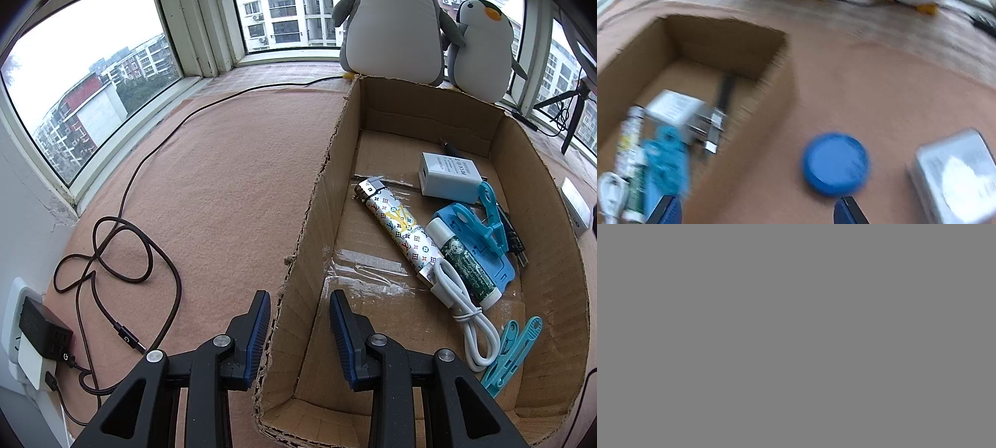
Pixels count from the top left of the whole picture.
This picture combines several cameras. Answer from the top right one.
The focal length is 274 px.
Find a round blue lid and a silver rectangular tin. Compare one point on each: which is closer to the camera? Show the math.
Round blue lid: pixel (835, 158), depth ≈ 19.3 cm
Silver rectangular tin: pixel (960, 182), depth ≈ 14.9 cm
Depths: 14.9 < 19.3
Answer: silver rectangular tin
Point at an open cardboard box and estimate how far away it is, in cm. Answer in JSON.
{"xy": [756, 105], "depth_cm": 17.0}
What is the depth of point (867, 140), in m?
0.21
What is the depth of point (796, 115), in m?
0.24
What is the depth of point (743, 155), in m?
0.19
